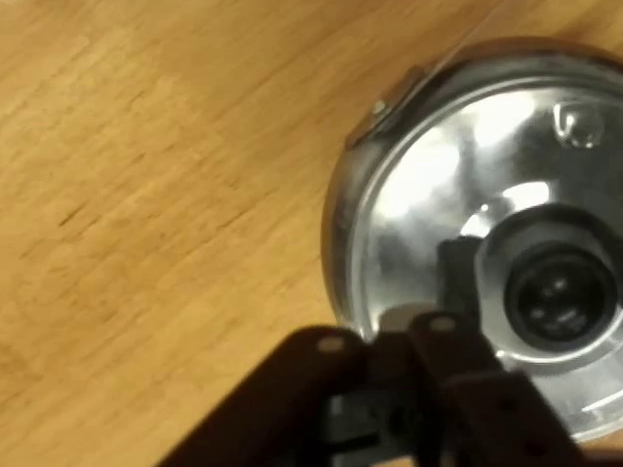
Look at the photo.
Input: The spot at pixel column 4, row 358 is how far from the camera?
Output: Around 28.4 cm.
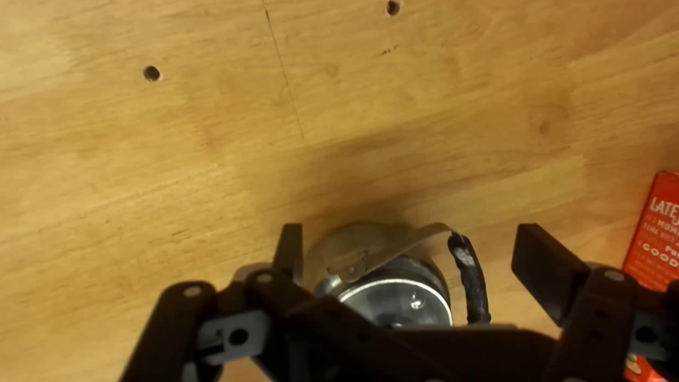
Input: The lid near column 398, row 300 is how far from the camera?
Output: Around 25.0 cm.
